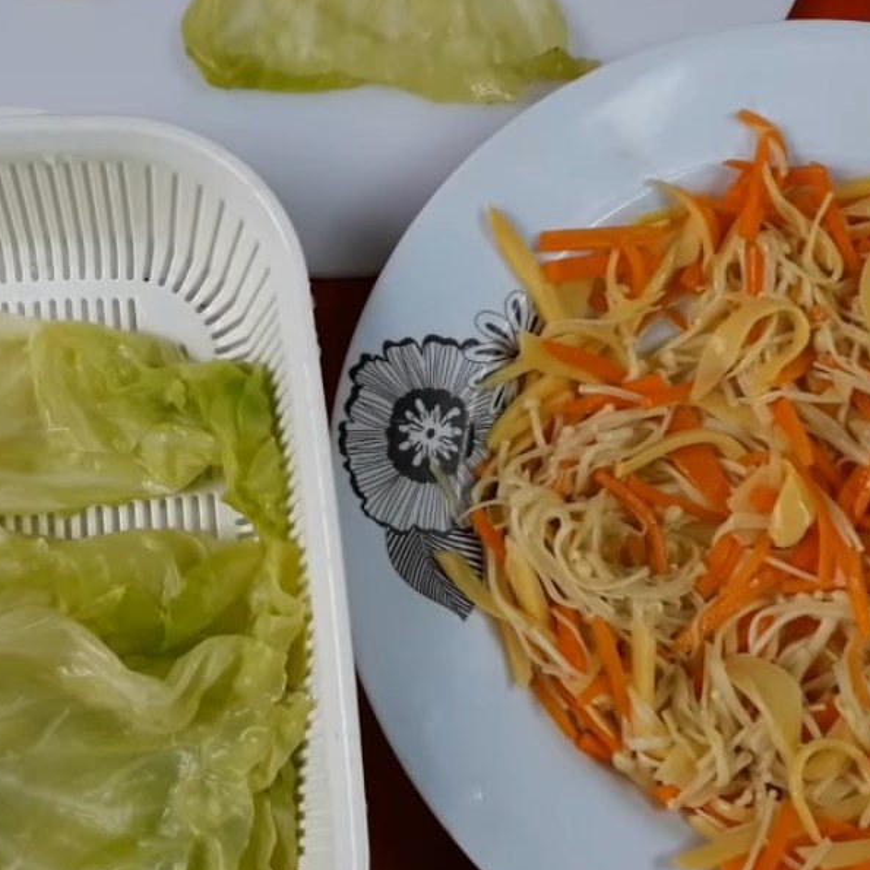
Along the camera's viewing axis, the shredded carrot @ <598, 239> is 45.0 centimetres out.
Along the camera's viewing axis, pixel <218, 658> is 41.4 centimetres out.
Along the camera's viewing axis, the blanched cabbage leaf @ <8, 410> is 44.1 centimetres out.
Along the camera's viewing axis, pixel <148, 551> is 43.3 centimetres out.
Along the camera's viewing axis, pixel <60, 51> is 48.9 centimetres out.
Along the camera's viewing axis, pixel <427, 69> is 48.6 centimetres out.
